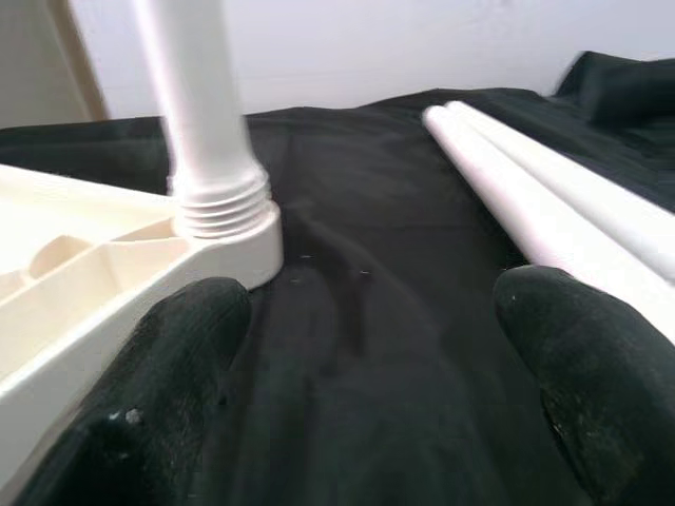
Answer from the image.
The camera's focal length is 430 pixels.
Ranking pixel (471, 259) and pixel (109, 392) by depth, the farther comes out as pixel (471, 259).
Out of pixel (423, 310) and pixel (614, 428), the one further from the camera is pixel (423, 310).
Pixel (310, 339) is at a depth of 20.8cm.
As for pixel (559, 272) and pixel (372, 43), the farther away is pixel (372, 43).
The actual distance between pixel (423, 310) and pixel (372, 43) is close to 44.3cm.
